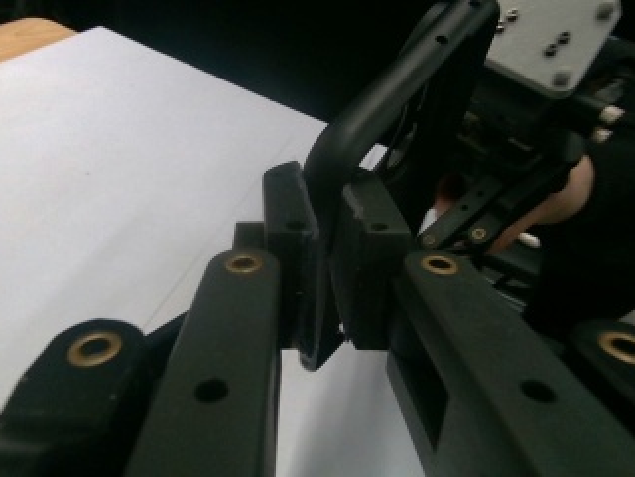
<question>Report the point-to-point distance between the point at column 499, row 112 and the point at column 469, row 146. Use centimeters.</question>
<answer>2.0</answer>
<question>Report the point-to-point distance between the point at column 22, row 54 and the point at column 88, row 154. Use centimeters.</question>
<answer>18.7</answer>
<question>Report the point-to-point distance between the point at column 300, row 388 and the point at column 429, row 291. Use centimeters.</question>
<answer>22.3</answer>
<question>For the point at column 300, row 388 and the point at column 540, row 142, which is farther from the camera?</question>
<answer>point at column 300, row 388</answer>
<question>How much further from the camera does the point at column 22, row 54 appear to be than the point at column 469, row 146 (centimeters)?</question>
<answer>22.9</answer>
<question>which one is more distant the point at column 88, row 154 or the point at column 429, row 291</question>
<answer>point at column 88, row 154</answer>
<question>Under 10cm from the camera, the point at column 499, row 112? Yes or no?</question>
<answer>No</answer>
